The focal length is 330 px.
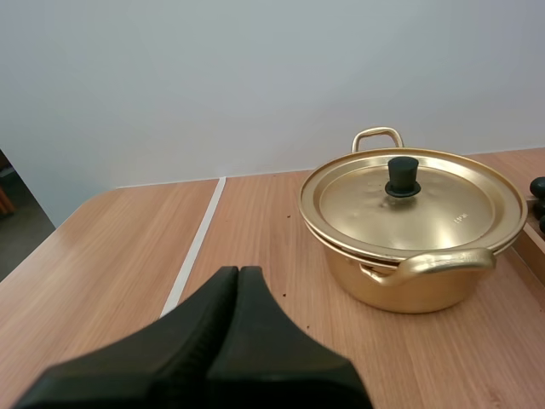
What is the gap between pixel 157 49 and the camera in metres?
0.41

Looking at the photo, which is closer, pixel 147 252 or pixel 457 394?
pixel 457 394

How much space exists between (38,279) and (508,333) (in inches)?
17.64

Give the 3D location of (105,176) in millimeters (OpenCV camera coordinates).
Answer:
(-276, -43, 525)

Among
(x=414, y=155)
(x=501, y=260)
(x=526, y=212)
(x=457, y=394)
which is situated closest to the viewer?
(x=457, y=394)

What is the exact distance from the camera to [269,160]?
1.614 ft

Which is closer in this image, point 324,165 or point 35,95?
point 324,165

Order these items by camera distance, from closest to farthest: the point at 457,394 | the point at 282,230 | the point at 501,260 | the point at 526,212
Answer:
the point at 457,394 → the point at 526,212 → the point at 501,260 → the point at 282,230

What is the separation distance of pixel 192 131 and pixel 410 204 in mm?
330

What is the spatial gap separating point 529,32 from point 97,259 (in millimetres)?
561

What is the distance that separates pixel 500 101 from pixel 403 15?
0.17 meters

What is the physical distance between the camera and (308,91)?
0.43 m

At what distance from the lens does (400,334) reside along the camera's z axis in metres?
0.24

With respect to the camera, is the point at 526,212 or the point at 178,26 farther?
the point at 178,26

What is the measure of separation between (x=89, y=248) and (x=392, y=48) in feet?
1.44

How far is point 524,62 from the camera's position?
39.5 cm

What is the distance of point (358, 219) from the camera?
0.829 ft

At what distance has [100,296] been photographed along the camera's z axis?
32.7cm

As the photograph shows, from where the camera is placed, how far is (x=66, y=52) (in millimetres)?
422

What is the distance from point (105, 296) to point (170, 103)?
26.2 centimetres

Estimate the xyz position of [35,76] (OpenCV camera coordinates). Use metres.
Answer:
(-0.327, -0.171, 0.441)

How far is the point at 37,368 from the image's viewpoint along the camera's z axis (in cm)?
26.5

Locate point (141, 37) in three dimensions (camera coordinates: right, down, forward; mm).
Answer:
(-169, -206, 406)
